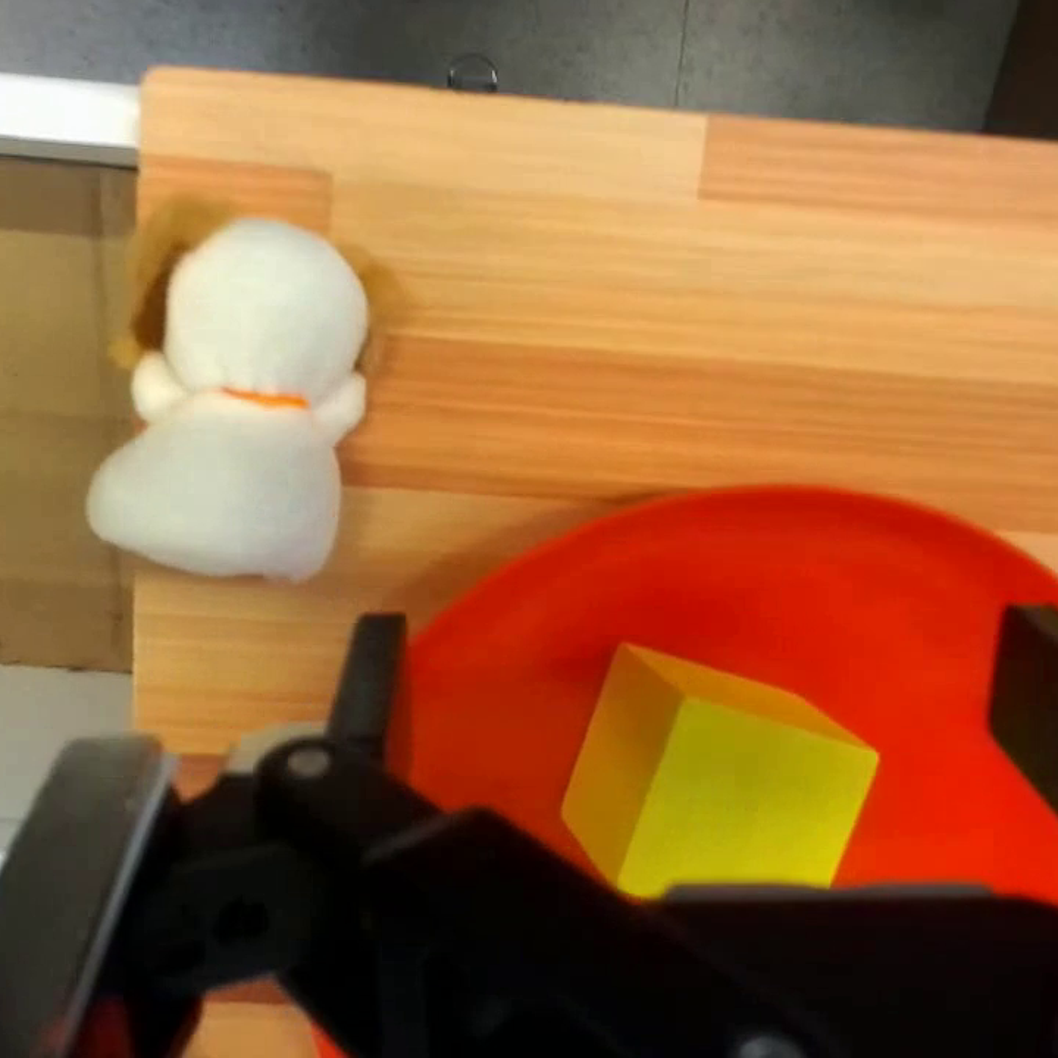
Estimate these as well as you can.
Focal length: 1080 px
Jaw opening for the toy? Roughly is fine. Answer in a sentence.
The span of the toy from edge to edge is 4 cm.
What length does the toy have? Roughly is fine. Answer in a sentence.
From one end to the other, the toy is roughly 7 cm.
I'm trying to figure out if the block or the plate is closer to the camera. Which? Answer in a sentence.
Comparing how far the block and the plate are from the camera, the nearer is the block.
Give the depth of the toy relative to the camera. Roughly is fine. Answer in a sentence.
The camera sees the toy at a depth of 21 cm.
